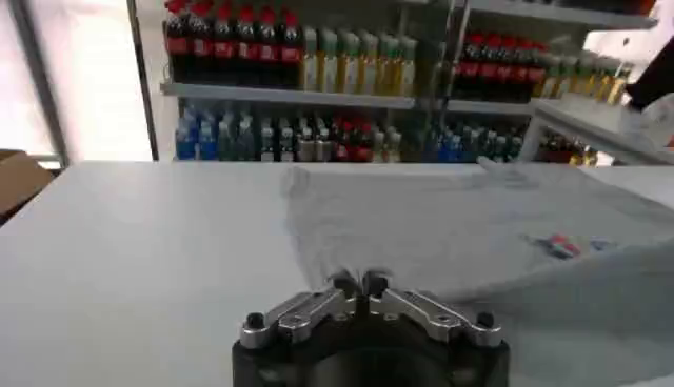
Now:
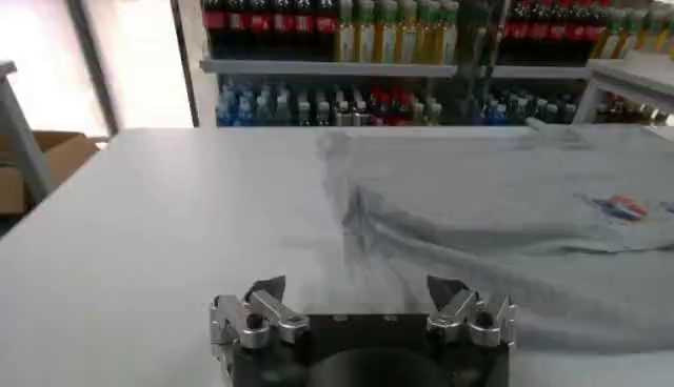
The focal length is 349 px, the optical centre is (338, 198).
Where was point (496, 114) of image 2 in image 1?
[452, 144]
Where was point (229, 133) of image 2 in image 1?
[189, 166]
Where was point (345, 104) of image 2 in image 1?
[309, 131]
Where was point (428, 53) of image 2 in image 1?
[388, 85]
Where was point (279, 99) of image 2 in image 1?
[242, 124]
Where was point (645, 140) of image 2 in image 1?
[580, 181]
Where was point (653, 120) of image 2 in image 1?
[586, 153]
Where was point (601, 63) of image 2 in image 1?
[542, 102]
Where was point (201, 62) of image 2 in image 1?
[161, 85]
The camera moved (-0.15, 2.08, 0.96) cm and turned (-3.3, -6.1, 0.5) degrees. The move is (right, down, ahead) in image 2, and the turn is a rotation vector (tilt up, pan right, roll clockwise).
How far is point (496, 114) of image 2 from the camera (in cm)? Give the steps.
In image 1: (452, 144)
Lens distortion: small
Corrected for the turn = (452, 144) rotated by (3.3, 6.1, -0.5) degrees = (496, 119)
Disparity in y = 119 − 114 = 5 px, too small to triangulate
Estimated depth ≈ 133.5 cm
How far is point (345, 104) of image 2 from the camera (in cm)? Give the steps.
In image 1: (309, 131)
Lens distortion: small
Corrected for the turn = (309, 131) rotated by (3.3, 6.1, -0.5) degrees = (345, 110)
Disparity in y = 110 − 104 = 6 px, too small to triangulate
Estimated depth ≈ 127.3 cm
